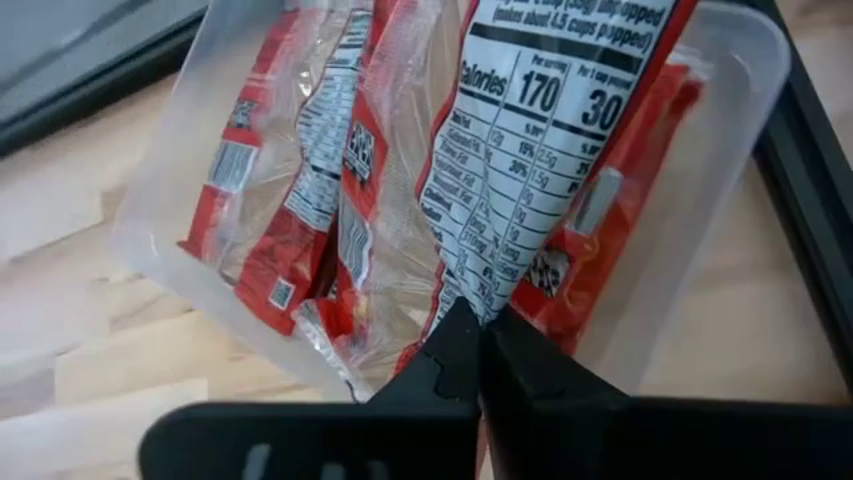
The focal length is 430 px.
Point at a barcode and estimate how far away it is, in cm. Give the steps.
Position in the image: (235, 154)
Edges: (223, 190), (239, 144)
Span in pixels = √((239 − 223)² + (190 − 144)²) = 49 px
Actual span ≈ 2.3 cm
Depth = focal length × actual span ÷ span in pixels = 430 × 2.3 ÷ 49 = 20.2 cm
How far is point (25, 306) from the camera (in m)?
0.307
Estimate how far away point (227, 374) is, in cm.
21.2
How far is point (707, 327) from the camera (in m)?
0.165
